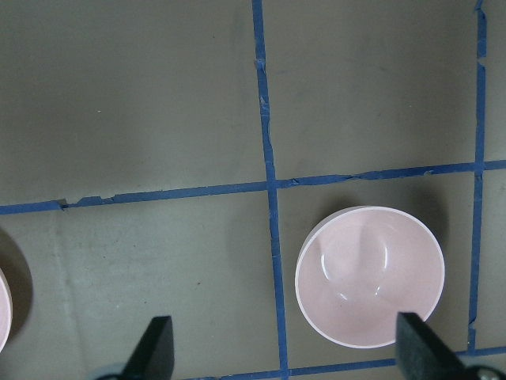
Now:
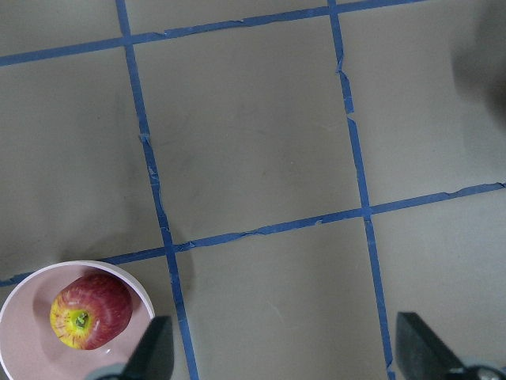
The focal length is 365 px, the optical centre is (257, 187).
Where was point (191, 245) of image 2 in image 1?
[294, 183]
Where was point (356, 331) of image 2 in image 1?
[446, 286]
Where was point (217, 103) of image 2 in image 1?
[340, 32]
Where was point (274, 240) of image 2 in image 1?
[379, 186]
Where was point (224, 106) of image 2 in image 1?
[347, 36]
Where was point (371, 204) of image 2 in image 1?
[485, 159]
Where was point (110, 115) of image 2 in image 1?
[226, 34]
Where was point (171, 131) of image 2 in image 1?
[288, 58]
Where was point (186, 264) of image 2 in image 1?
[286, 201]
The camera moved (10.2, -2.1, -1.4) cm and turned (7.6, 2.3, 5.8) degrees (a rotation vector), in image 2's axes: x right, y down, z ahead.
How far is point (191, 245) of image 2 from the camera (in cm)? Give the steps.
Match in image 1: (294, 183)
Lens distortion: small
With the camera's turn undone = (294, 183) rotated by (-7.6, -2.3, -5.8) degrees = (281, 228)
Disparity in x = 281 - 191 = 90 px
Pixels from centre = 281 - 257 = 24 px
Depth = (focal length * move right - pixels from centre * move ahead) / disparity = (365 * 10.2 - 24 * (-1.4)) / 90 = (3723 - (-33.6)) / 90 = 3756.6 / 90 = 41.7 cm
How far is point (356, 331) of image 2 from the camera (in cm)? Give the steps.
Match in image 1: (446, 286)
Lens distortion: small
With the camera's turn undone = (446, 286) rotated by (-7.6, -2.3, -5.8) degrees = (447, 318)
Disparity in x = 447 - 356 = 91 px
Pixels from centre = 447 - 257 = 190 px
Depth = (focal length * move right - pixels from centre * move ahead) / disparity = (365 * 10.2 - 190 * (-1.4)) / 91 = (3723 - (-266)) / 91 = 3989 / 91 = 43.8 cm
